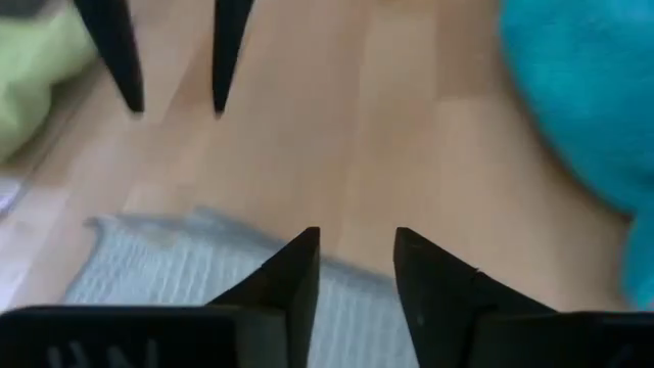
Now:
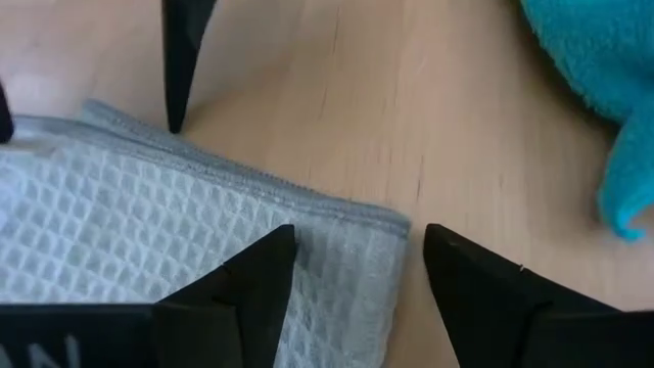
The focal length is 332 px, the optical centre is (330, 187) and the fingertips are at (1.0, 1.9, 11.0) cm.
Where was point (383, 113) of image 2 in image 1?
[428, 206]
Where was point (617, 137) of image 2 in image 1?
[631, 225]
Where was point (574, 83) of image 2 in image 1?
[586, 177]
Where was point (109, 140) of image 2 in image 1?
[215, 237]
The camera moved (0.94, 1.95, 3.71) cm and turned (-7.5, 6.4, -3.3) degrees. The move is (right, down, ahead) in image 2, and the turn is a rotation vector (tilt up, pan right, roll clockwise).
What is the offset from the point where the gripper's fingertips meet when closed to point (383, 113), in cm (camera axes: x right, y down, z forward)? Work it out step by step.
Match in image 1: (428, 206)
Lens distortion: small
Corrected for the turn = (428, 206) rotated by (7.5, -6.4, 3.3) degrees = (389, 167)
Disparity in y = 167 − 113 = 54 px
Pixels from centre = 167 − 187 = -20 px
Depth = (focal length × move down − pixels from centre × move ahead) / disparity = (332 × 1.95 − (-20) × 3.71) / 54 = (647.4 − (-74.2)) / 54 = 721.6 / 54 = 13.4 cm
Right of the camera = (x − centre x) × depth / focal length = (383 − 330) × 13.4 / 332 = 2.1 cm
Down from the camera = (y − centre y) × depth / focal length = (113 − 187) × 13.4 / 332 = -3.0 cm
From the fingertips = (right, down, depth) − fingertips = (2.1, -3.0, 13.4) − (1.0, 1.9, 11.0) = (1.1, -4.9, 2.4) cm
Between the fingers? no
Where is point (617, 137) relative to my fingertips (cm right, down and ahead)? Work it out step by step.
Match in image 1: (631, 225)
Lens distortion: small
Corrected for the turn = (631, 225) rotated by (7.5, -6.4, 3.3) degrees = (566, 195)
Disparity in y = 195 − 137 = 58 px
Pixels from centre = 195 − 187 = 8 px
Depth = (focal length × move down − pixels from centre × move ahead) / disparity = (332 × 1.95 − 8 × 3.71) / 58 = (647.4 − 29.68) / 58 = 617.72 / 58 = 10.7 cm
Right of the camera = (x − centre x) × depth / focal length = (617 − 330) × 10.7 / 332 = 9.2 cm
Down from the camera = (y − centre y) × depth / focal length = (137 − 187) × 10.7 / 332 = -1.6 cm
From the fingertips = (right, down, depth) − fingertips = (9.2, -1.6, 10.7) − (1.0, 1.9, 11.0) = (8.2, -3.5, -0.3) cm
Between the fingers? no
